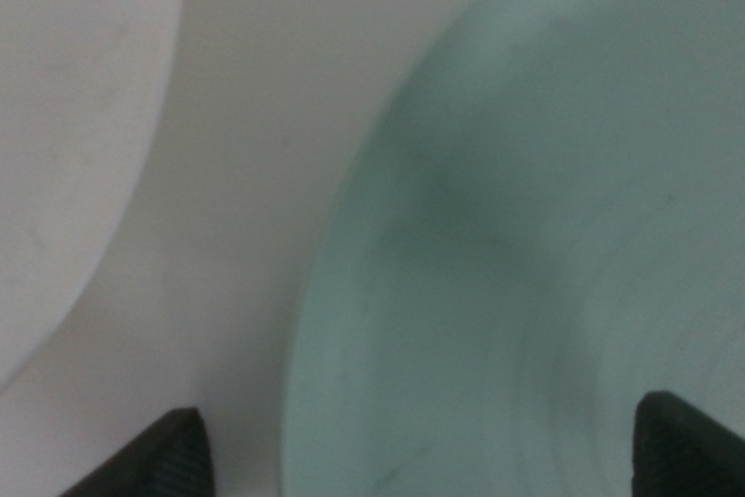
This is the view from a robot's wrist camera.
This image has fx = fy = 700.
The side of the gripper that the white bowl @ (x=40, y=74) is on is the left.
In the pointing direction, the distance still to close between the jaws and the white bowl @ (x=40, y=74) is 0.021 m.
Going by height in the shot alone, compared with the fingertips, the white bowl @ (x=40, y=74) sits higher.
